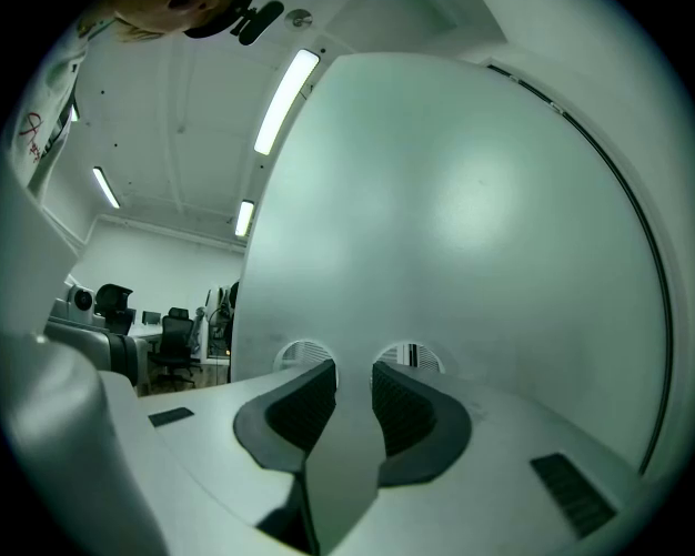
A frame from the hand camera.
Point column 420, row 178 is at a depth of 5.0 inches.
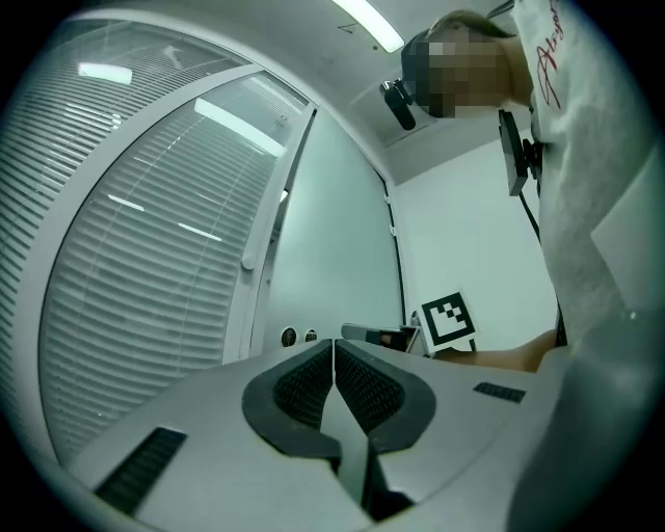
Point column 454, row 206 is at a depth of 40.6 inches.
